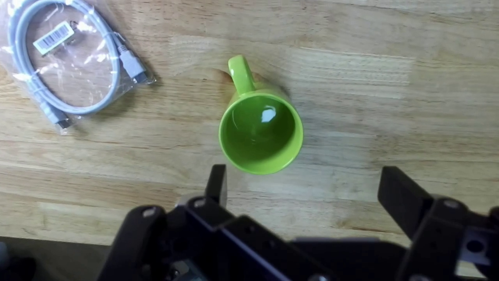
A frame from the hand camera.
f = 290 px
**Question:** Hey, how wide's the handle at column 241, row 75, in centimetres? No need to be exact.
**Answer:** That'd be about 2 centimetres.

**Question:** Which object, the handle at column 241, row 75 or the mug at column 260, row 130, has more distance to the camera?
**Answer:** The more distant is the mug.

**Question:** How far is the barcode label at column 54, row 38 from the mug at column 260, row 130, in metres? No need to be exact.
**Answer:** 0.27 metres

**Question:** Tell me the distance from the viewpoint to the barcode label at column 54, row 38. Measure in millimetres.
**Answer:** Depth: 338 millimetres.

